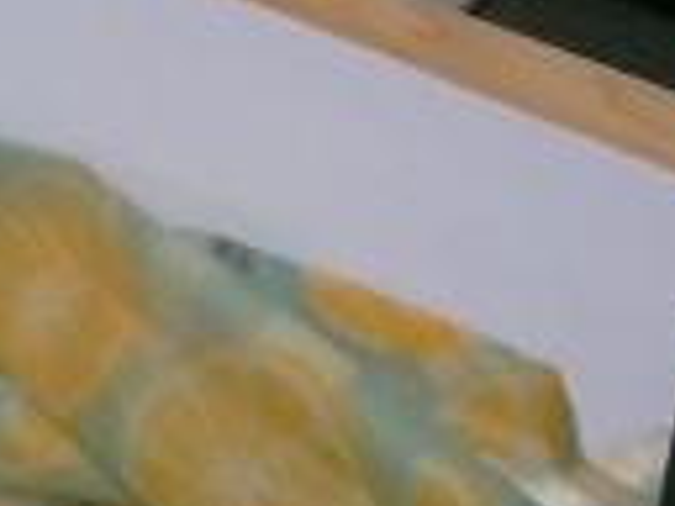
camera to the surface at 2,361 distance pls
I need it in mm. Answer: 224
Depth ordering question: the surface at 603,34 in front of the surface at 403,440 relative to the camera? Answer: no
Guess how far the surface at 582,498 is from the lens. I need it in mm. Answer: 204
